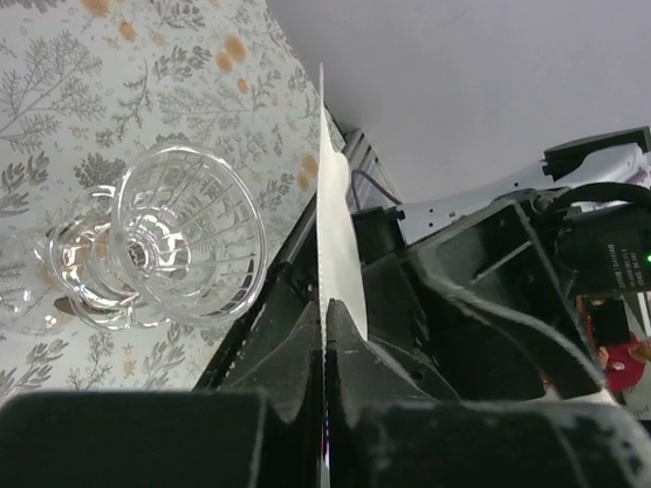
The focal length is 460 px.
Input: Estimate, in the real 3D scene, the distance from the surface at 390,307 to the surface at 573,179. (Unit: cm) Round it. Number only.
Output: 38
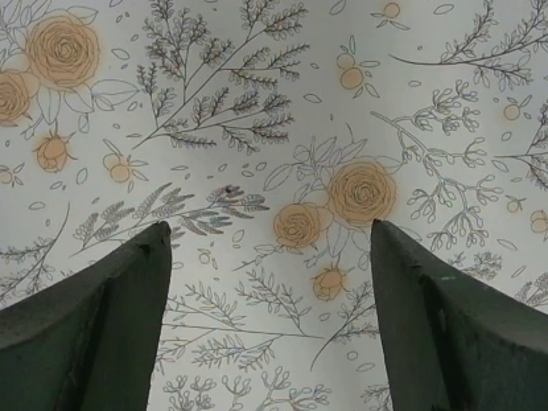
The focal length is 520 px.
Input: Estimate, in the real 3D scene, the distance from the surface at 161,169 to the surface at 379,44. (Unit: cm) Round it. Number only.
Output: 14
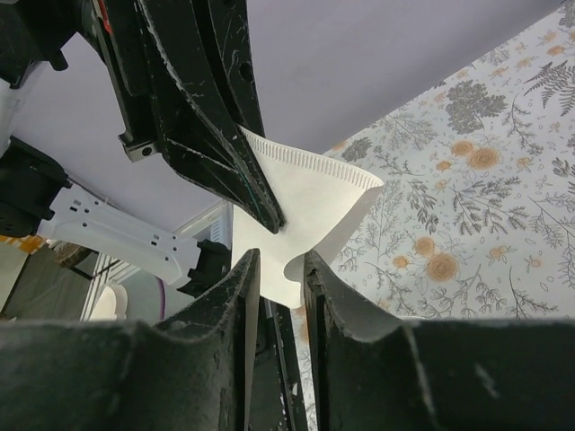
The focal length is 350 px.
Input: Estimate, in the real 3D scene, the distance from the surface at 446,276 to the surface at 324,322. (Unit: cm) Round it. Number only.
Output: 41
